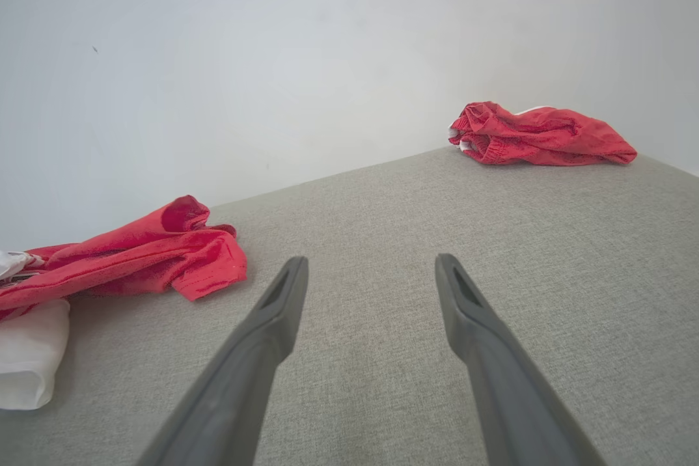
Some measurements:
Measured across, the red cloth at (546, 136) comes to 5.9 cm.
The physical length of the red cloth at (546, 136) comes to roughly 18.8 cm.
